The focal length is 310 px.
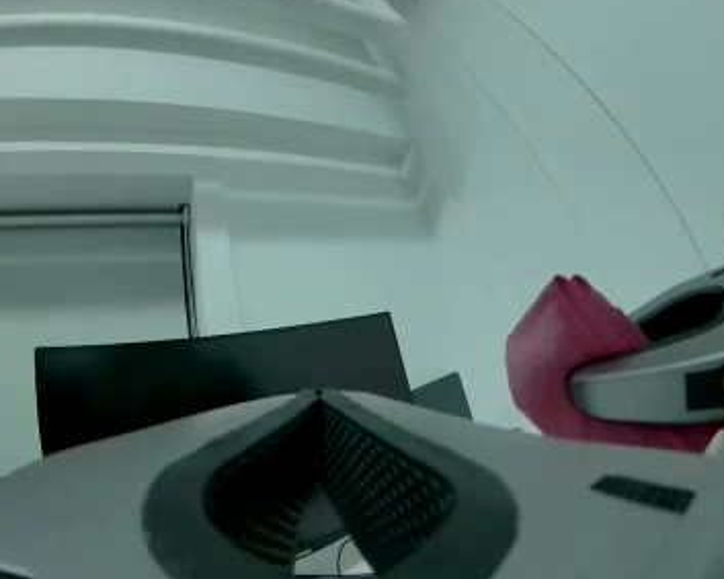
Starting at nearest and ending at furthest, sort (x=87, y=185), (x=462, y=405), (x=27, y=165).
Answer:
(x=27, y=165) < (x=87, y=185) < (x=462, y=405)

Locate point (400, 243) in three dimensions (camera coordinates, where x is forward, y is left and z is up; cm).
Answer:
(122.7, -15.7, 18.1)

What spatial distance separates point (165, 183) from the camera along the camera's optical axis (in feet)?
2.719

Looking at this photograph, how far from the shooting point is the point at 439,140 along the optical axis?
1.182 meters

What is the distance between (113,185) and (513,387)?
109.9cm

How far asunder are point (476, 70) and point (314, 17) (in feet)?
2.241

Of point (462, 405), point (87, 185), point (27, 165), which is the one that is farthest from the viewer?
point (462, 405)

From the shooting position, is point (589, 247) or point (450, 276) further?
point (450, 276)

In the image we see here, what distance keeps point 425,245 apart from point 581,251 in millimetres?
595

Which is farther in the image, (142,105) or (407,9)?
(407,9)

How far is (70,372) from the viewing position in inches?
11.28

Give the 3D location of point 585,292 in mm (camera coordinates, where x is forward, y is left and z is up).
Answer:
(157, -123, -5)

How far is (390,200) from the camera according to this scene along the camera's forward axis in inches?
49.80

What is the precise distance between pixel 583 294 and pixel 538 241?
988 millimetres

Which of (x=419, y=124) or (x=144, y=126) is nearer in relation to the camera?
(x=144, y=126)

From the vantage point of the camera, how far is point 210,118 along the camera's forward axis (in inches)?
31.01

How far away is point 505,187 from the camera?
1036 millimetres

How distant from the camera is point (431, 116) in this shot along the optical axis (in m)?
1.177

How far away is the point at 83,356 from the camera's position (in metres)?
0.301

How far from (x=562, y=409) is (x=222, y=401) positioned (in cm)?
40.5

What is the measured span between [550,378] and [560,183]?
3.231 feet

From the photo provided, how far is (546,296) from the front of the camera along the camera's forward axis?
16.8 centimetres

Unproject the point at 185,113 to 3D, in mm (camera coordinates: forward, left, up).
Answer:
(734, 522, 519)
